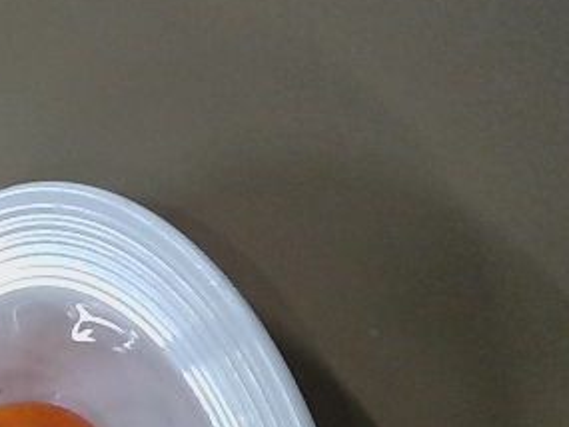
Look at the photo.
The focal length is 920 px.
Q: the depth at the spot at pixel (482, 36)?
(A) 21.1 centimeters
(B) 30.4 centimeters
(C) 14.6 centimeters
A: (A)
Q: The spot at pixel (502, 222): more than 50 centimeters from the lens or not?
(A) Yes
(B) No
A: (B)
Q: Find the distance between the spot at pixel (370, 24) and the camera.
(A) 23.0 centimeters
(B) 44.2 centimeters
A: (A)
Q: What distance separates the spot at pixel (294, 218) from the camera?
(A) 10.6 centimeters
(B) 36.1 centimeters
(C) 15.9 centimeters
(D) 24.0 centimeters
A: (D)
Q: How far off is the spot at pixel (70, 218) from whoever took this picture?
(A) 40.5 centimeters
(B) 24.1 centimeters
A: (B)
